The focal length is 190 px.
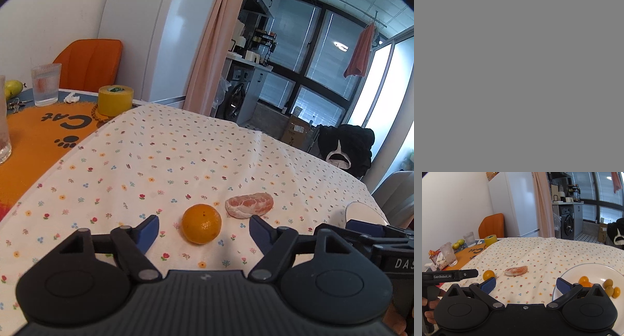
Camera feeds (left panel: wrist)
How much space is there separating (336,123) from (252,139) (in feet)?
8.504

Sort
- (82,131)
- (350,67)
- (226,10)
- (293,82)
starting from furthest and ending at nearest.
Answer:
(293,82) > (350,67) > (226,10) > (82,131)

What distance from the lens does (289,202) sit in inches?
10.81

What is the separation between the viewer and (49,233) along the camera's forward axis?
13.4 cm

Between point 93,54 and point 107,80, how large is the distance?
0.230 meters

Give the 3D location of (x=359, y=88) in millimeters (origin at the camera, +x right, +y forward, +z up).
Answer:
(2017, 1740, 1111)

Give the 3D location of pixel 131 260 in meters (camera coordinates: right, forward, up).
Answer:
(-0.030, 0.067, -0.035)

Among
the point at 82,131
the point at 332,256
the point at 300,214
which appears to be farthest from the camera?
the point at 82,131

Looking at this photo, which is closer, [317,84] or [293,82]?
[317,84]

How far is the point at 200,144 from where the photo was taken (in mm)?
348

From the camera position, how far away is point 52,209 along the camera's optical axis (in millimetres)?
153

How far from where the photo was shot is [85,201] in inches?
7.04

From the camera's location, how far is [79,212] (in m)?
0.165

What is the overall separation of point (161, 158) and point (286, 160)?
261 mm

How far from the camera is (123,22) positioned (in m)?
0.695

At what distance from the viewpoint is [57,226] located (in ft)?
0.470

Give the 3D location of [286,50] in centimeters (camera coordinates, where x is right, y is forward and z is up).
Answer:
(115.8, 216.2, 174.1)

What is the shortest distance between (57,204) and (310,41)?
118.80 inches

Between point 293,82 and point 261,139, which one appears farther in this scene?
point 293,82

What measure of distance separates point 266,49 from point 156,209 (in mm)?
2824

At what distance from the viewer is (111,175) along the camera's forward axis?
0.682 ft

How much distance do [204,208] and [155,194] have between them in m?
0.072

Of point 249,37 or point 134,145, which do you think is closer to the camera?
point 134,145
